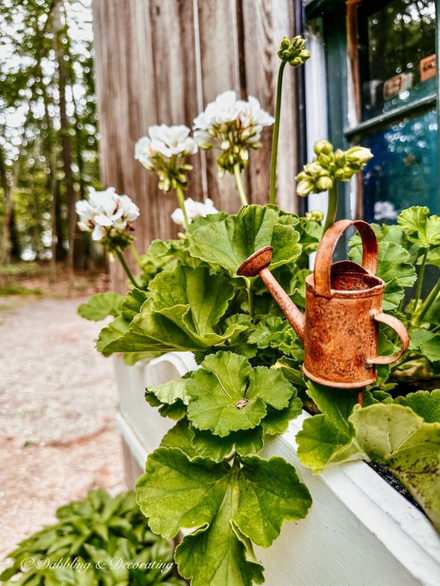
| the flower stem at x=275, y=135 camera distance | 19in |
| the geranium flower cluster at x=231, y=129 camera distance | 21in |
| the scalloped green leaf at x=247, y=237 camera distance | 19in |
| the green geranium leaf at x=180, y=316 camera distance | 17in |
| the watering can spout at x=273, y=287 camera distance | 16in |
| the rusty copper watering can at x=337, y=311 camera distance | 14in |
